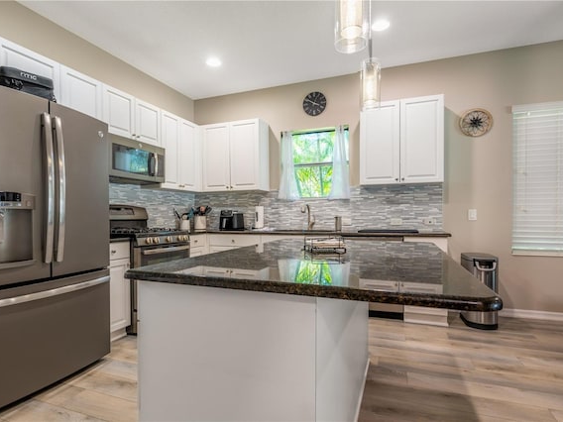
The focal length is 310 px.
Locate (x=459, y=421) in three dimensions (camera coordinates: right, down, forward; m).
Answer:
(0.95, 1.13, 1.68)

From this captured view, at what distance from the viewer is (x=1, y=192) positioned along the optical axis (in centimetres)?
165

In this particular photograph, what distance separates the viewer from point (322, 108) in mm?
4140

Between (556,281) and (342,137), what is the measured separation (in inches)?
110

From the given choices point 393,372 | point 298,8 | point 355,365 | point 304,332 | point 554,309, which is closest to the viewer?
point 304,332

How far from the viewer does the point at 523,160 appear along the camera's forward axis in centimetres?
348

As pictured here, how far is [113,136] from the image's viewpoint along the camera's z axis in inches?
116

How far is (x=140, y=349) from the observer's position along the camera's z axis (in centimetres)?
118

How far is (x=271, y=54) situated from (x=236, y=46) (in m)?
0.42

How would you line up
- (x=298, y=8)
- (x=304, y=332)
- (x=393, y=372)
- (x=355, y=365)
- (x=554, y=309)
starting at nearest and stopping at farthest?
(x=304, y=332) → (x=355, y=365) → (x=393, y=372) → (x=298, y=8) → (x=554, y=309)

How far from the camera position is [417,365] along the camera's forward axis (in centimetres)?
232

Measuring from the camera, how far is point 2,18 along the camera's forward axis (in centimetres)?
237

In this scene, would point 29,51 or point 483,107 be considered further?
point 483,107

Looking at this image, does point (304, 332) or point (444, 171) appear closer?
point (304, 332)

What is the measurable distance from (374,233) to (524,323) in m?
1.75

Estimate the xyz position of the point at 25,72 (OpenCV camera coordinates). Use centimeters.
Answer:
(-176, -95, 205)

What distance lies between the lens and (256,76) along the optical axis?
4.02 meters

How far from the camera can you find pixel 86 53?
306 centimetres

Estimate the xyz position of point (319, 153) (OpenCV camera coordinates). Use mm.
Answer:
(514, -790, 4217)

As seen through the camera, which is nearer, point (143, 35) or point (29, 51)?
point (29, 51)

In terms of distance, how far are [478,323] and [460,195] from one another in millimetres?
1410

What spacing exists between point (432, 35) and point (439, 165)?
4.35 ft

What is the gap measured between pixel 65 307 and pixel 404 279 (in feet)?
7.08
